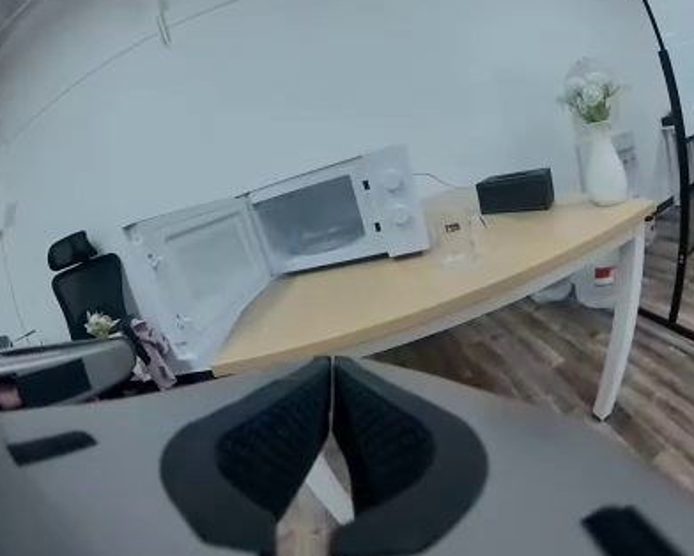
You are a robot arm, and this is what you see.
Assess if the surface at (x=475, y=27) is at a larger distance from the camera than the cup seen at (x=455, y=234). Yes.
